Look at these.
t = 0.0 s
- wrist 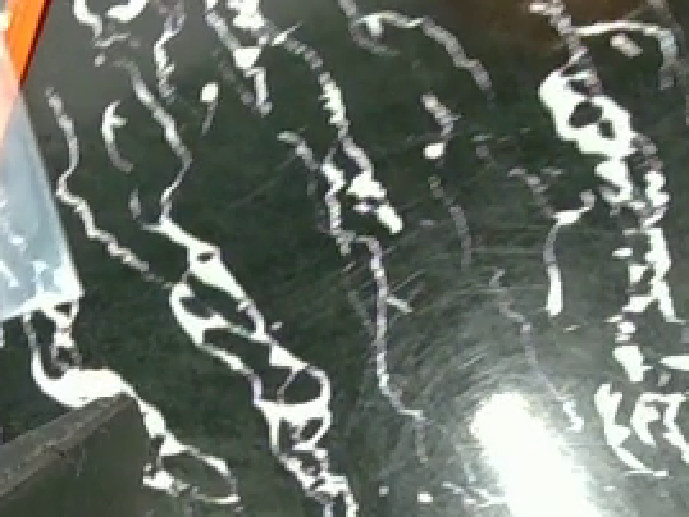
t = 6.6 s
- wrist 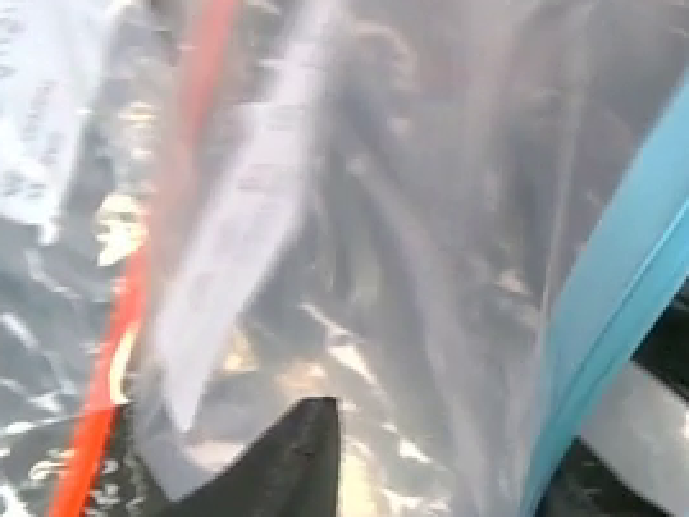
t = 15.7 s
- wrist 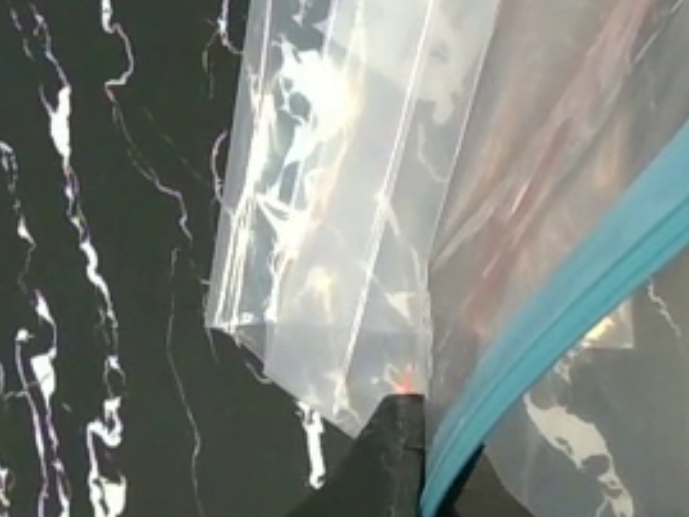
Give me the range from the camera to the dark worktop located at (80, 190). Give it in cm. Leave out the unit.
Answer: 41.4
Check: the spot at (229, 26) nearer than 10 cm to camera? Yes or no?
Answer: no
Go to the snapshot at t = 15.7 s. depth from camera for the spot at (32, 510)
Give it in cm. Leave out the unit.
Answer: 46.6
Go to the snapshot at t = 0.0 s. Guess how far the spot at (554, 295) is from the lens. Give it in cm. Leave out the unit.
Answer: 37.7
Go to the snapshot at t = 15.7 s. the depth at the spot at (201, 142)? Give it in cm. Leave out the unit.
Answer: 37.4
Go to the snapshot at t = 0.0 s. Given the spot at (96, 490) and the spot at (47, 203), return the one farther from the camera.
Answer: spot at (47, 203)
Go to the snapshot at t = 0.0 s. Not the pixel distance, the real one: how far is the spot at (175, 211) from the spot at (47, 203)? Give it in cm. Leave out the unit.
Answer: 4.8
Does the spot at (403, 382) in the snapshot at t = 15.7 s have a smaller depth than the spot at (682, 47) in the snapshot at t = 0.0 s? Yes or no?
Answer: yes
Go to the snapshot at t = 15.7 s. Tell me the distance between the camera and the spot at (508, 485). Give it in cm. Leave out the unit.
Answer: 31.8
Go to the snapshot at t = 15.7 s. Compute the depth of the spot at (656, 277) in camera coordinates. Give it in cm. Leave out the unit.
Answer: 28.0
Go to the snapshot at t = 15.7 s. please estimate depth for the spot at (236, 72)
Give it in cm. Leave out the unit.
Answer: 35.9
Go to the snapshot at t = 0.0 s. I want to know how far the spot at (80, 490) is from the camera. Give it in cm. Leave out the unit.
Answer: 12.8
